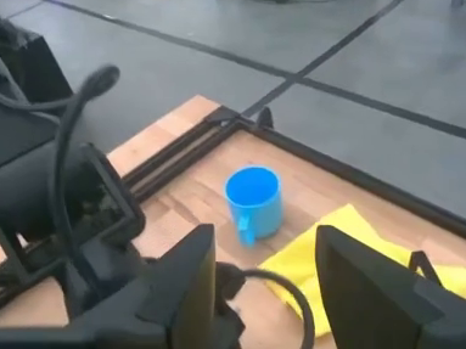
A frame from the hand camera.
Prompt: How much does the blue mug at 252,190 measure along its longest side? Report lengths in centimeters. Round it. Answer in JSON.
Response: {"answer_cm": 12}

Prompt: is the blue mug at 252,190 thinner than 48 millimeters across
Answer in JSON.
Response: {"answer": false}

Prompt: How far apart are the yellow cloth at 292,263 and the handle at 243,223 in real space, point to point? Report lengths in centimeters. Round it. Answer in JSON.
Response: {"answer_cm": 9}

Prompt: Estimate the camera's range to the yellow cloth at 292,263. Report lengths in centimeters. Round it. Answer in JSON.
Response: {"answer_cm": 59}

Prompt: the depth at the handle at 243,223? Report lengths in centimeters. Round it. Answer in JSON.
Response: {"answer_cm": 60}

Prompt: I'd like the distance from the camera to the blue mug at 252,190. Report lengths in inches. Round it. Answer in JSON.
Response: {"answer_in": 26}

